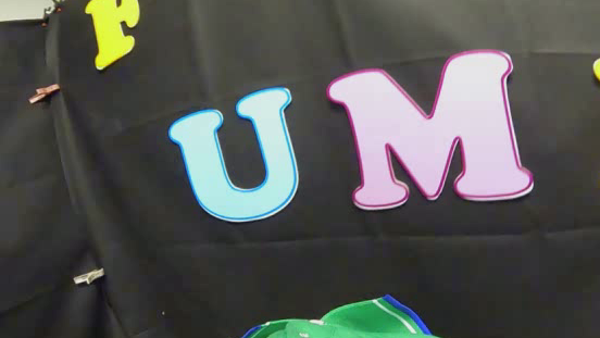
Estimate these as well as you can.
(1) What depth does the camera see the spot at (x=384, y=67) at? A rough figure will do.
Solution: 0.64 m
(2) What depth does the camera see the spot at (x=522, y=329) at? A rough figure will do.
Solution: 0.59 m
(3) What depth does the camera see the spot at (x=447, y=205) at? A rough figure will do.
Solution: 0.63 m
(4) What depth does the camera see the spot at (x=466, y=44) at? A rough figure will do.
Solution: 0.57 m
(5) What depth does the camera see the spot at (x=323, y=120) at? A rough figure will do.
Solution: 0.70 m
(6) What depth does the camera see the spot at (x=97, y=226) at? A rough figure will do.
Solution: 0.98 m
